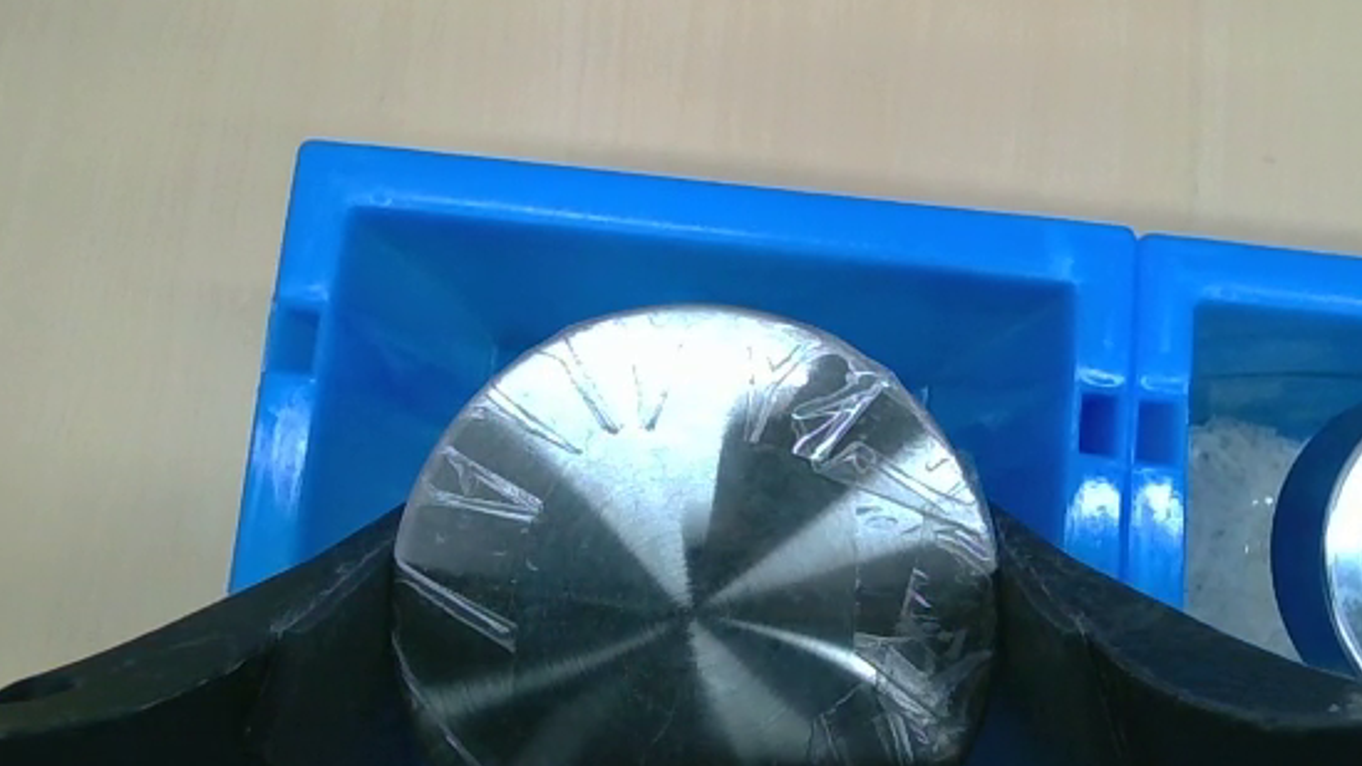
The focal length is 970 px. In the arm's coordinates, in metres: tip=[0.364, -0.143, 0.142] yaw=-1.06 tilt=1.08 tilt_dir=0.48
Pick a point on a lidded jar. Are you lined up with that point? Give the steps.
Lidded jar: at (695, 620)
Where the gripper would land if lowered vertically: (705, 504)
Error right in the image ≈ -0.001 m
Error up in the image ≈ -0.017 m
Image right, in the arm's axes = (cos(yaw), sin(yaw)) = (cos(-1.06), sin(-1.06)) = (0.489, -0.872)
Image up, in the arm's axes = (-sin(yaw), cos(yaw)) = (0.872, 0.489)
Move = error right × image right + error up × image up = -0.001 × (0.489, -0.872) + (-0.017) × (0.872, 0.489) = (-0.015, -0.007) m
New position = tip + move = (0.364, -0.143) + (-0.015, -0.007) = (0.349, -0.150) m
Length of the move = √((-0.015)² + (-0.007)²) = 0.017 m
Lined up (within 0.02 m)? 0.017 < 0.02, so yes
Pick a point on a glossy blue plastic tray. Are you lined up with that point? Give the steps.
Glossy blue plastic tray: at (688, 216)
Where the gripper would land if lowered vertically: (705, 504)
Error right in the image ≈ -0.003 m
Error up in the image ≈ 0.052 m
Image right, in the arm's axes = (cos(yaw), sin(yaw)) = (cos(-1.06), sin(-1.06)) = (0.489, -0.872)
Image up, in the arm's axes = (-sin(yaw), cos(yaw)) = (0.872, 0.489)
Move = error right × image right + error up × image up = -0.003 × (0.489, -0.872) + 0.052 × (0.872, 0.489) = (0.044, 0.028) m
New position = tip + move = (0.364, -0.143) + (0.044, 0.028) = (0.408, -0.115) m
Length of the move = √(0.044² + 0.028²) = 0.052 m
Lined up (within 0.02 m)? 0.052 ≥ 0.02, so no
